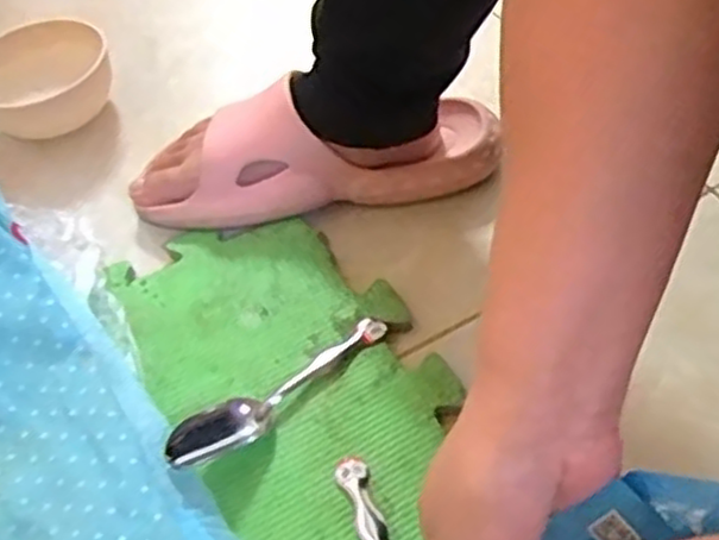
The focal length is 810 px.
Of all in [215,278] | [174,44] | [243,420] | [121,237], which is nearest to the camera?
[243,420]

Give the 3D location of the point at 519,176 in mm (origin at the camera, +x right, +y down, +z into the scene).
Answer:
(57, -33, 285)

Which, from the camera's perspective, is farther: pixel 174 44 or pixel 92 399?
pixel 174 44

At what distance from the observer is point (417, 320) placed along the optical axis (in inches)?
20.01

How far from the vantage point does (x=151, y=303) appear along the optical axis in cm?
52.6

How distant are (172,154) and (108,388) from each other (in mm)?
194

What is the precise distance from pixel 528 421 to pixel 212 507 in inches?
8.15

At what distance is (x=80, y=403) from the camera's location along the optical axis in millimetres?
454

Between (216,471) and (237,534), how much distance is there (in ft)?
0.114

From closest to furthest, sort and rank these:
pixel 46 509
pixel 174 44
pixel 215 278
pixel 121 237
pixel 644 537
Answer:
1. pixel 644 537
2. pixel 46 509
3. pixel 215 278
4. pixel 121 237
5. pixel 174 44

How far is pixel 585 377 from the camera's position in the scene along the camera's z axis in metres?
0.286

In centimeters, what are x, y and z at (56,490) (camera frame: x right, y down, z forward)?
(-15.2, 11.0, 42.3)

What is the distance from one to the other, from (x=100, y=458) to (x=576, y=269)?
0.274 metres

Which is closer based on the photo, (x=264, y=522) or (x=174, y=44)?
(x=264, y=522)

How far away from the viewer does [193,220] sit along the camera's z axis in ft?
1.837

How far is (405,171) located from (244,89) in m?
0.301

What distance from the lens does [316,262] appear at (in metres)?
0.530

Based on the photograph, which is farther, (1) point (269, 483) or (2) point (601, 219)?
(1) point (269, 483)

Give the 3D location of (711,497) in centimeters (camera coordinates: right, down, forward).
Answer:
(12.8, 8.2, 30.0)

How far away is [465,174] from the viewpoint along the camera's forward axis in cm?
55.5

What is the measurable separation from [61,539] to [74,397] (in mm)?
80

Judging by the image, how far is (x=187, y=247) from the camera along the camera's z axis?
555 millimetres

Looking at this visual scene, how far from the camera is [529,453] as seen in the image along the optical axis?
0.286m
